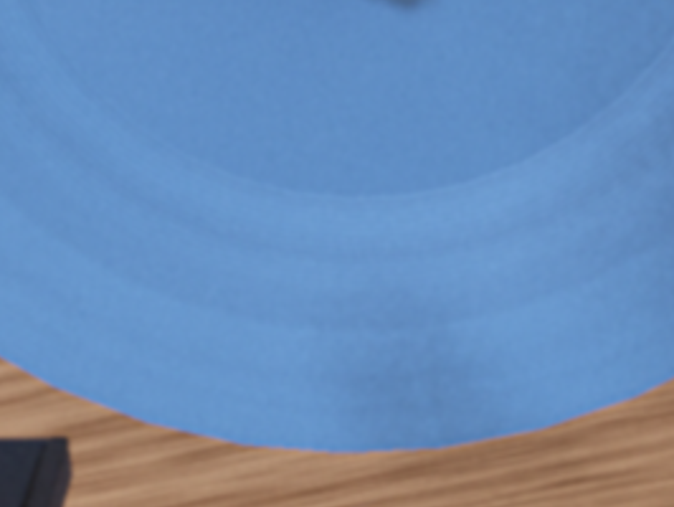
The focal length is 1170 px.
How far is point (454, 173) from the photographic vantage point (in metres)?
0.24

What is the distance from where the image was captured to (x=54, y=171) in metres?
0.23

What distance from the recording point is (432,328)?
0.24 m

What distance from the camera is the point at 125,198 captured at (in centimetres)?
23.2

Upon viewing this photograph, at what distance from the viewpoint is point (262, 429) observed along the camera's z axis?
246 mm

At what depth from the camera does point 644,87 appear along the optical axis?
0.23 meters
